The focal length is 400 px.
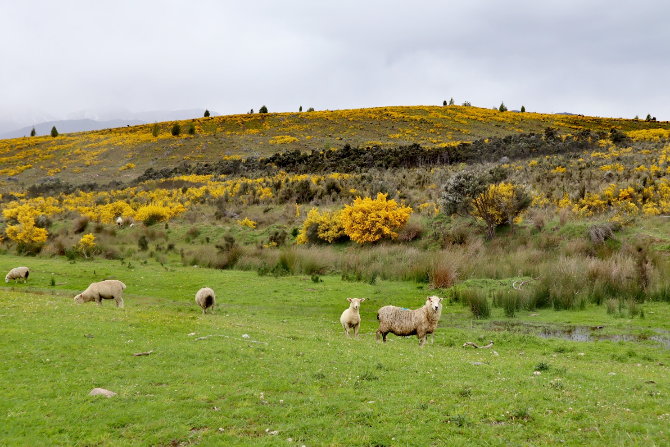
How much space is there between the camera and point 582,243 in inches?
711

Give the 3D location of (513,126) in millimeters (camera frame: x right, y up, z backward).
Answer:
(28825, 15666, -65250)

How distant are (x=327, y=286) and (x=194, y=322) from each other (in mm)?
8016

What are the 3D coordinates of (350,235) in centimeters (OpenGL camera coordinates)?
(90, -69, -2333)

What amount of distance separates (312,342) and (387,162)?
3772 cm

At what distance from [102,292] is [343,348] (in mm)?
8607

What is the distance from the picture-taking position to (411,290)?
16562mm

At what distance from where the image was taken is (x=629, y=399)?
17.6ft

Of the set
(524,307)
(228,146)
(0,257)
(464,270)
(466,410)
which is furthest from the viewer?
(228,146)

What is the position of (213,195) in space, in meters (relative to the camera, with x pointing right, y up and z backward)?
(-10.92, 2.53, -36.38)

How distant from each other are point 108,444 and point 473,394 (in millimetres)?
4539

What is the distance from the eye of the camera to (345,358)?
762cm

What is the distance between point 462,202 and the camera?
22625mm

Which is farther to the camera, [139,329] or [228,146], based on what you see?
[228,146]

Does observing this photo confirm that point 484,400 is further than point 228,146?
No

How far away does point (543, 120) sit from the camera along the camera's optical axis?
69.4 metres

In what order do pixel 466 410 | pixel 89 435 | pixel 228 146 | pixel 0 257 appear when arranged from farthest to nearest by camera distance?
1. pixel 228 146
2. pixel 0 257
3. pixel 466 410
4. pixel 89 435

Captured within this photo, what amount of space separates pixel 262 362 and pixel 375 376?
2033 mm

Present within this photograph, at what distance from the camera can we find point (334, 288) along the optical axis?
1725cm

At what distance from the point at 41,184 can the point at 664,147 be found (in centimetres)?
6452

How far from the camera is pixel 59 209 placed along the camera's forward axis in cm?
3559

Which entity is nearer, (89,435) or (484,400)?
(89,435)

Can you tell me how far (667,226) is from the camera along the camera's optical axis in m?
18.5
